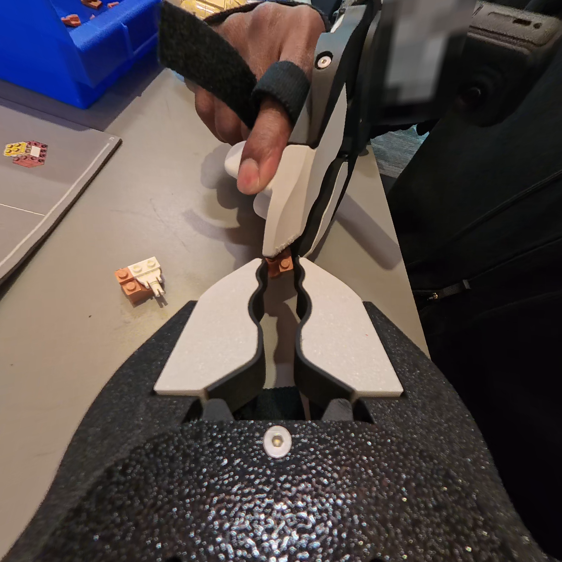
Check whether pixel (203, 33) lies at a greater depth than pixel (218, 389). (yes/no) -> yes
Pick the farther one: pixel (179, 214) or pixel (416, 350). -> I'd go with pixel (179, 214).
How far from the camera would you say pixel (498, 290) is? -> It's 165 mm away.
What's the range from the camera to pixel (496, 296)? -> Around 165 mm.
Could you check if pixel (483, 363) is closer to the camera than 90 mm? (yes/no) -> no
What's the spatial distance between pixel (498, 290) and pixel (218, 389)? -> It's about 198 mm.
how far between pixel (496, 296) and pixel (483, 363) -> ~49 mm
